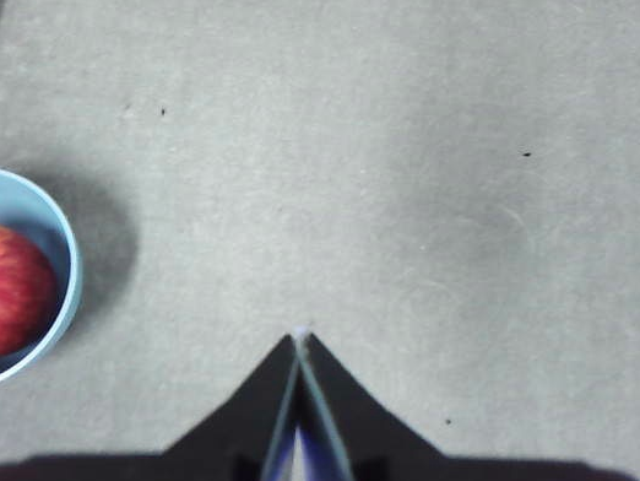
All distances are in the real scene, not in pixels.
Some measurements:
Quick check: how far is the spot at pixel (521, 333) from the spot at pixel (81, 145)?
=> 12.1 inches
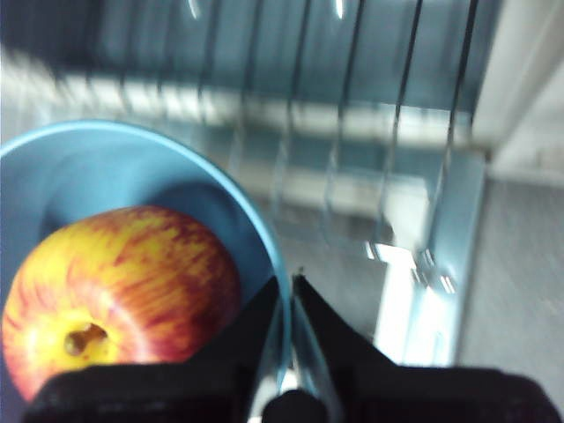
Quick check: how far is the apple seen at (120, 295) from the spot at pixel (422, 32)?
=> 7.9 inches
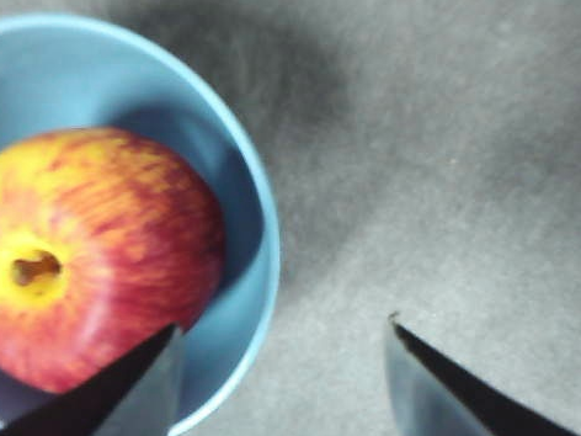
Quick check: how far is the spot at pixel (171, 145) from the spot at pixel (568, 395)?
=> 6.4 inches
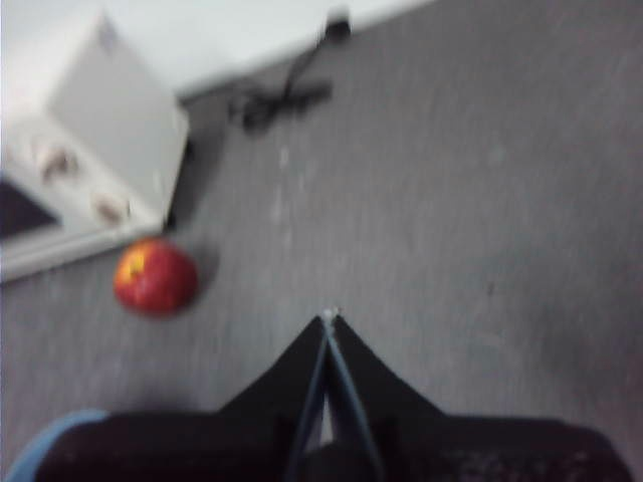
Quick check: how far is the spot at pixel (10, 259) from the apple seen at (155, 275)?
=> 10.8 inches
